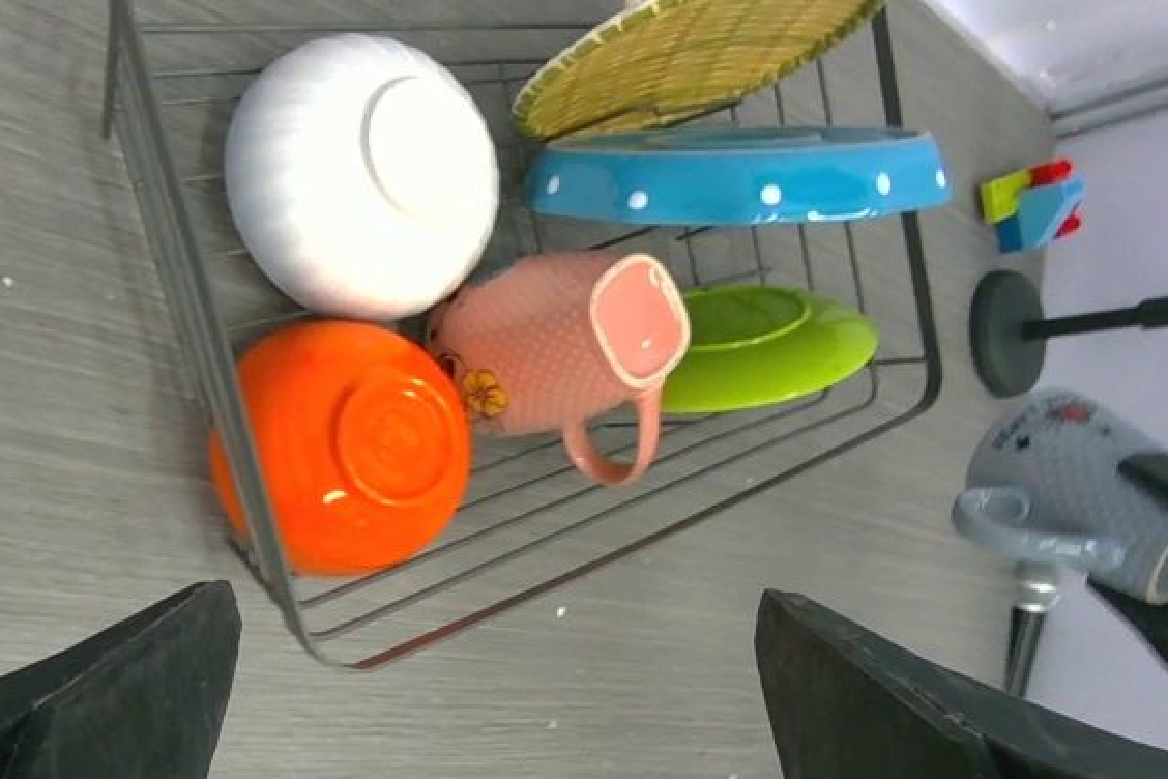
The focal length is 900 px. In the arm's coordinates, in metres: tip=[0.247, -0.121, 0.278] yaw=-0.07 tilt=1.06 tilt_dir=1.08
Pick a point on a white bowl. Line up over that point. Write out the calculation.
White bowl: at (359, 158)
Going straight down, the gripper lands at: (113, 565)
Offset right in the picture ≈ 0.062 m
Offset up in the picture ≈ 0.152 m
Picture right, in the arm's axes = (cos(yaw), sin(yaw)) = (cos(-0.07), sin(-0.07)) = (0.998, -0.070)
Picture up, in the arm's axes = (-sin(yaw), cos(yaw)) = (0.070, 0.998)
Move = offset right × picture right + offset up × picture up = 0.062 × (0.998, -0.070) + 0.152 × (0.070, 0.998) = (0.073, 0.147) m
New position = tip + move = (0.247, -0.121) + (0.073, 0.147) = (0.320, 0.026) m
Length of the move = √(0.073² + 0.147²) = 0.164 m
Lined up before moving (within 0.02 m)? 0.164 ≥ 0.02, so no
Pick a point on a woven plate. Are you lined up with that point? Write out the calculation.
Woven plate: at (682, 54)
Going straight down, the gripper lands at: (113, 565)
Offset right in the picture ≈ 0.215 m
Offset up in the picture ≈ 0.235 m
Picture right, in the arm's axes = (cos(yaw), sin(yaw)) = (cos(-0.07), sin(-0.07)) = (0.998, -0.070)
Picture up, in the arm's axes = (-sin(yaw), cos(yaw)) = (0.070, 0.998)
Move = offset right × picture right + offset up × picture up = 0.215 × (0.998, -0.070) + 0.235 × (0.070, 0.998) = (0.231, 0.219) m
New position = tip + move = (0.247, -0.121) + (0.231, 0.219) = (0.478, 0.098) m
Length of the move = √(0.231² + 0.219²) = 0.318 m
Lined up (within 0.02 m)? 0.318 ≥ 0.02, so no
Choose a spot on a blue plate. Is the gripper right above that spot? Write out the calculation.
Blue plate: at (798, 172)
Going straight down, the gripper lands at: (113, 565)
Offset right in the picture ≈ 0.198 m
Offset up in the picture ≈ 0.150 m
Picture right, in the arm's axes = (cos(yaw), sin(yaw)) = (cos(-0.07), sin(-0.07)) = (0.998, -0.070)
Picture up, in the arm's axes = (-sin(yaw), cos(yaw)) = (0.070, 0.998)
Move = offset right × picture right + offset up × picture up = 0.198 × (0.998, -0.070) + 0.150 × (0.070, 0.998) = (0.208, 0.136) m
New position = tip + move = (0.247, -0.121) + (0.208, 0.136) = (0.455, 0.015) m
Length of the move = √(0.208² + 0.136²) = 0.249 m
Lined up (within 0.02 m)? 0.249 ≥ 0.02, so no
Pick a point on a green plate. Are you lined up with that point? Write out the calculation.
Green plate: at (781, 340)
Going straight down, the gripper lands at: (113, 565)
Offset right in the picture ≈ 0.264 m
Offset up in the picture ≈ 0.105 m
Picture right, in the arm's axes = (cos(yaw), sin(yaw)) = (cos(-0.07), sin(-0.07)) = (0.998, -0.070)
Picture up, in the arm's axes = (-sin(yaw), cos(yaw)) = (0.070, 0.998)
Move = offset right × picture right + offset up × picture up = 0.264 × (0.998, -0.070) + 0.105 × (0.070, 0.998) = (0.271, 0.086) m
New position = tip + move = (0.247, -0.121) + (0.271, 0.086) = (0.518, -0.035) m
Length of the move = √(0.271² + 0.086²) = 0.284 m
Lined up (within 0.02 m)? 0.284 ≥ 0.02, so no
